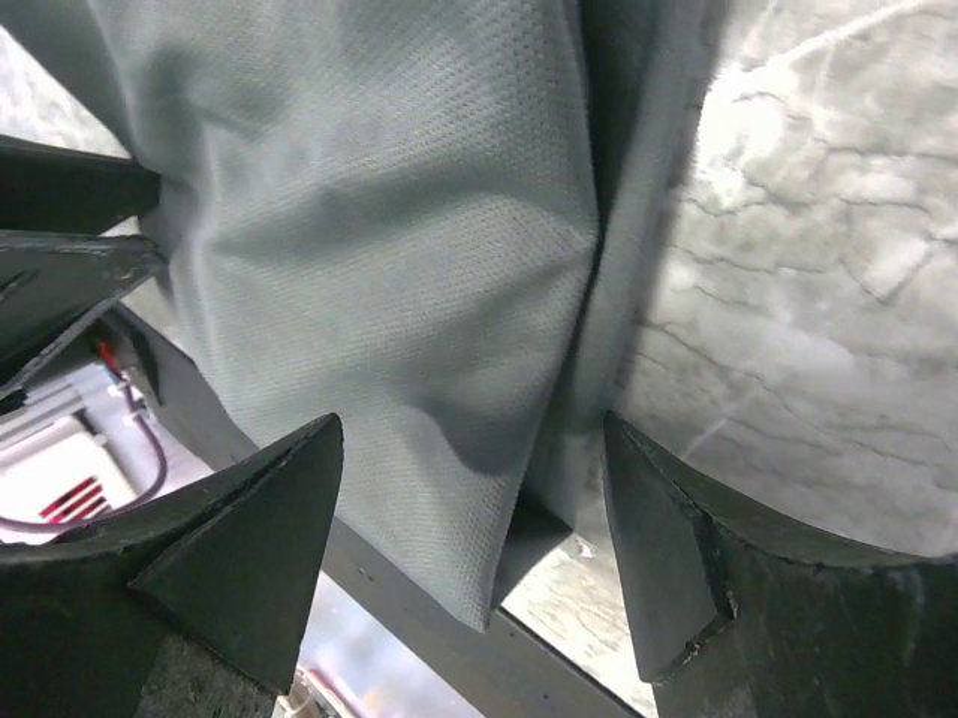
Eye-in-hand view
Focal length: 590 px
How far forward along the gripper's pointing direction does the grey cloth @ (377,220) sit relative to the gripper's fingertips in millimeters? No need to be exact. 30 mm
What's the left-right separation from the fingertips to the grey cloth in millimeters? No need to be exact. 21 mm left
